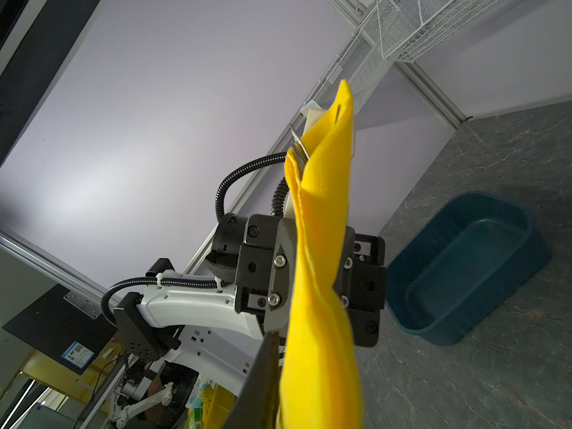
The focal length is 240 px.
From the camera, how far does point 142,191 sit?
0.698 m

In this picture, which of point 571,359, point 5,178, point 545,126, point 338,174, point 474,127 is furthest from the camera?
point 5,178

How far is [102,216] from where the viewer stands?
2.315 ft

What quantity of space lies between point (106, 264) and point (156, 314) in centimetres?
54.6

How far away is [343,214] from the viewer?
88mm

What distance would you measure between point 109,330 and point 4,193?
47.2 centimetres

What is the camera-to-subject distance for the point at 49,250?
0.715m

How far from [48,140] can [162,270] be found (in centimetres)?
60.6

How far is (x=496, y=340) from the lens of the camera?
32.8cm

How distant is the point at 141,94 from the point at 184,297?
586mm

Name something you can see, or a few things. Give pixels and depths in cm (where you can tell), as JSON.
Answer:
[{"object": "teal tub", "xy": [464, 260], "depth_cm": 43.0}, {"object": "utensils", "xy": [300, 151]}]

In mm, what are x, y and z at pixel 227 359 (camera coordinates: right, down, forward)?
(-94, 219, 400)

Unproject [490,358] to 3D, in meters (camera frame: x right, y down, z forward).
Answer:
(0.273, 0.180, 0.323)

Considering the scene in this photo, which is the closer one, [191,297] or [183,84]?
[191,297]

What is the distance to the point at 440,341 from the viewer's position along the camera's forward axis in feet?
1.207

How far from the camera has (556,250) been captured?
0.326 metres

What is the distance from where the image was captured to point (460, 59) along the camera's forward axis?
22.13 inches

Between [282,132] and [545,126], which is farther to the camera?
[282,132]
